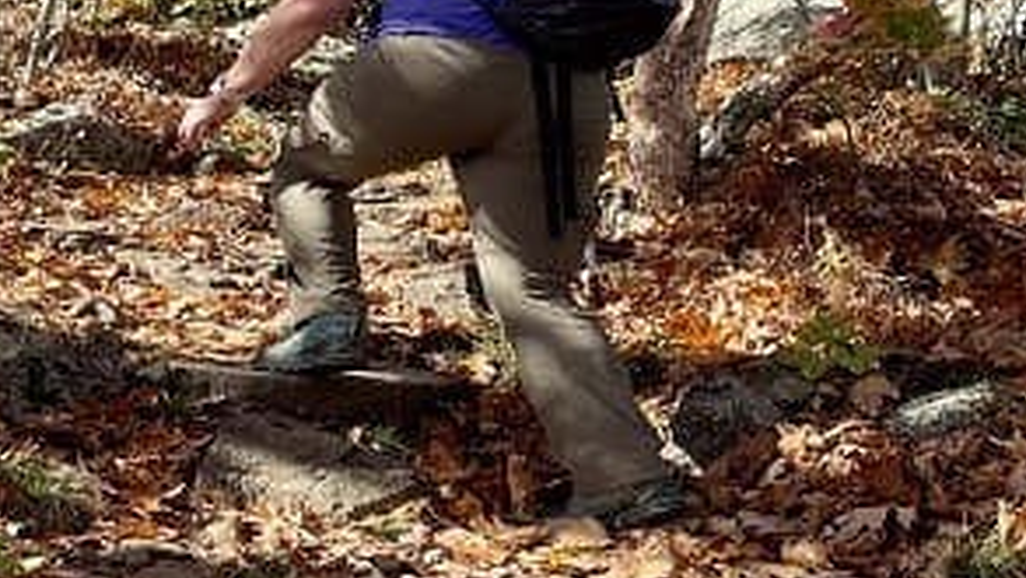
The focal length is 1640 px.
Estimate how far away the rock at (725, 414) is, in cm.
517.2
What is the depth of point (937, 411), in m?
5.074
